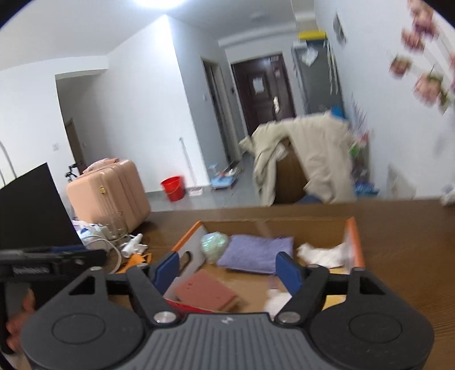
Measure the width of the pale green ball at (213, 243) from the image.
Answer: 2.3 in
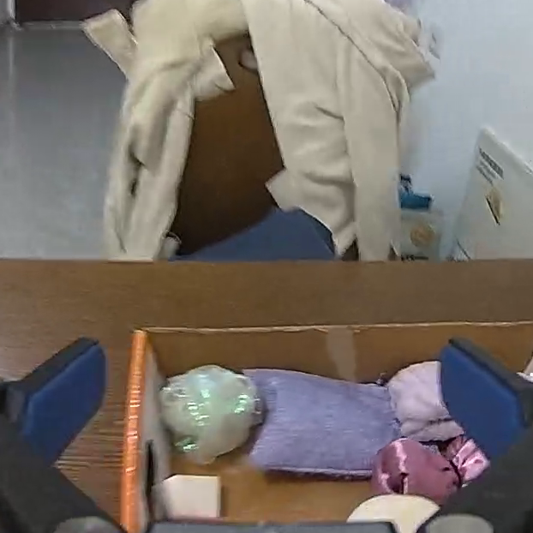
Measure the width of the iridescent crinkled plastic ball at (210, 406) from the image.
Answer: 2.6 in
